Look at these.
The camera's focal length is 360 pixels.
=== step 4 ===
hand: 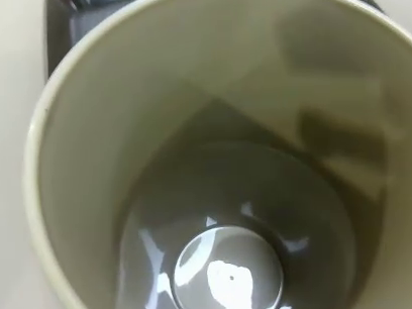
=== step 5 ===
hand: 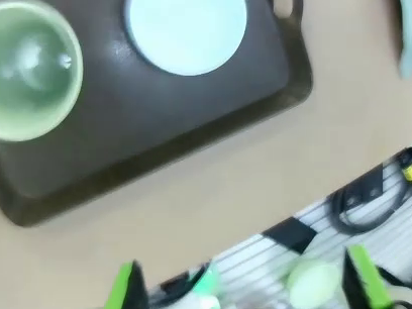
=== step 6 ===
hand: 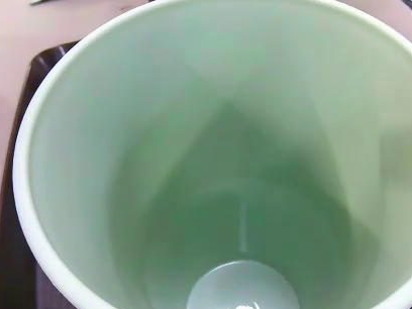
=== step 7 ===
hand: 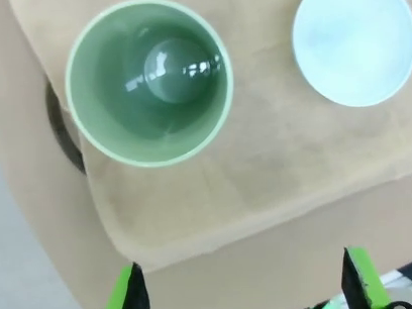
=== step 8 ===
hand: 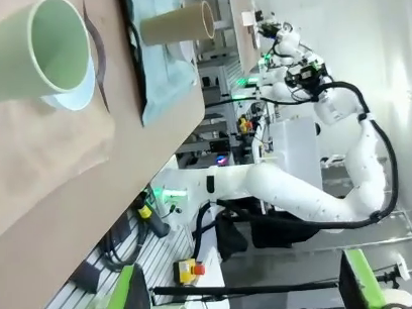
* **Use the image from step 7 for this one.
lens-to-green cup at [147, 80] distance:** 13 inches
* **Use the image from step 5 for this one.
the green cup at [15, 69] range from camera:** 13 inches
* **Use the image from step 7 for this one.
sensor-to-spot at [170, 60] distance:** 13 inches
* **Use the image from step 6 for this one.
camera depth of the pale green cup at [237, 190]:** 7 inches
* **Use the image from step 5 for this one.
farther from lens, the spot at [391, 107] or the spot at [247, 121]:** the spot at [391, 107]
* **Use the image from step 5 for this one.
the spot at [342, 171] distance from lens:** 20 inches
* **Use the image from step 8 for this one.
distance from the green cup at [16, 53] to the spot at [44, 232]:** 11 inches
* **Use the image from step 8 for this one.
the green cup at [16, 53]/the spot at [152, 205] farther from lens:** the spot at [152, 205]
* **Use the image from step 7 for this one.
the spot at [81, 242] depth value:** 15 inches
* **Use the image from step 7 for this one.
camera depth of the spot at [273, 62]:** 13 inches
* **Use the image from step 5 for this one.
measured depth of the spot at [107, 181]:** 15 inches
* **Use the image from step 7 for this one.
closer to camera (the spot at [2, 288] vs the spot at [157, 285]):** the spot at [157, 285]
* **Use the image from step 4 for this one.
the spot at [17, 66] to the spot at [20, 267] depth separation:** 3 inches
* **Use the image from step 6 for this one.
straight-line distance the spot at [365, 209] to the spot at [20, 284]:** 8 inches
